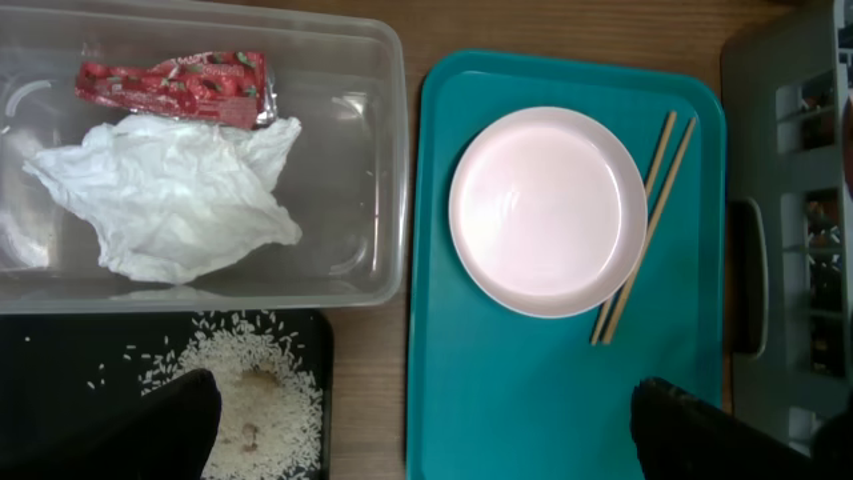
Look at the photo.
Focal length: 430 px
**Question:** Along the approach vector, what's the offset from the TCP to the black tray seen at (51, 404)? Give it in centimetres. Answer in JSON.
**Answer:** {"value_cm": 17.1}

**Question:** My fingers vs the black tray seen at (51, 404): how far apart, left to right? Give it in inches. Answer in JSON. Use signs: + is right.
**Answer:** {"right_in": -11.5}

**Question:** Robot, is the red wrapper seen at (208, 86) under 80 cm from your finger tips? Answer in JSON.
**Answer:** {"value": true}

